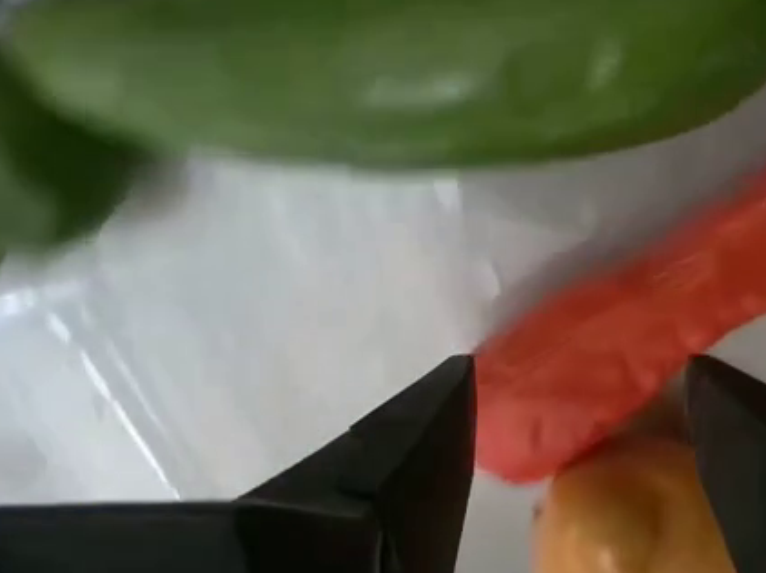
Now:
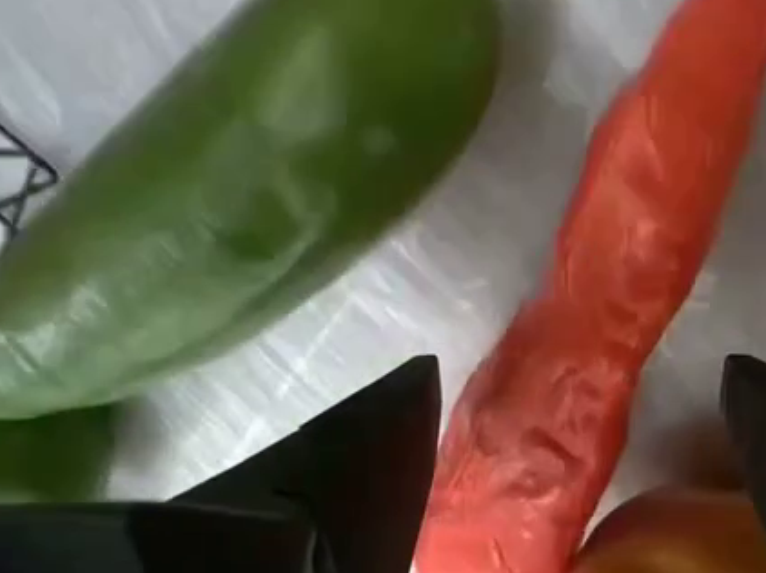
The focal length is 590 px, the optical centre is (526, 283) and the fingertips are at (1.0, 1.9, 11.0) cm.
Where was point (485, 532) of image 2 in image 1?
[535, 411]
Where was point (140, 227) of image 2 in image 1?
[367, 53]
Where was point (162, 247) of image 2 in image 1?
[373, 81]
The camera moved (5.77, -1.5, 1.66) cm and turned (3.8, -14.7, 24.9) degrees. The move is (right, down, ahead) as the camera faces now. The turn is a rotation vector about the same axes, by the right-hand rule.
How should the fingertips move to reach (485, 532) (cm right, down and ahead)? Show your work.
Match in image 1: (535, 411)
Lens distortion: small
With the camera's turn undone = (535, 411) rotated by (-3.8, 14.7, -24.9) degrees = (754, 408)
Shift in x = 754 - 485 = 269 px
Pixels from centre = 754 - 526 = 228 px
Depth = (focal length * move right - pixels from centre * move ahead) / shift = (590 * 5.77 - 228 * 1.66) / 269 = (3404.3 - 378.48) / 269 = 3025.82 / 269 = 11.2 cm
Right of the camera = (x - centre x) * depth / focal length = (485 - 526) * 11.2 / 590 = -0.8 cm
Down from the camera = (y - centre y) * depth / focal length = (532 - 283) * 11.2 / 590 = 4.7 cm
Offset = (right, down, depth) - fingertips = (-0.8, 4.7, 11.2) - (1.0, 1.9, 11.0) = (-1.8, 2.8, 0.2) cm
Would the fingertips close on that exact spot? no
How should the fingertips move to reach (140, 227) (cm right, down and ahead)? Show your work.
Match in image 1: (367, 53)
Lens distortion: small
With the camera's turn undone = (367, 53) rotated by (-3.8, 14.7, -24.9) degrees = (452, 157)
Shift in x = 452 - 140 = 312 px
Pixels from centre = 452 - 526 = -74 px
Depth = (focal length * move right - pixels from centre * move ahead) / shift = (590 * 5.77 - (-74) * 1.66) / 312 = (3404.3 - (-122.84)) / 312 = 3527.14 / 312 = 11.3 cm
Right of the camera = (x - centre x) * depth / focal length = (140 - 526) * 11.3 / 590 = -7.4 cm
Down from the camera = (y - centre y) * depth / focal length = (227 - 283) * 11.3 / 590 = -1.1 cm
Offset = (right, down, depth) - fingertips = (-7.4, -1.1, 11.3) - (1.0, 1.9, 11.0) = (-8.4, -3.0, 0.3) cm
Would the fingertips close on that exact spot? no
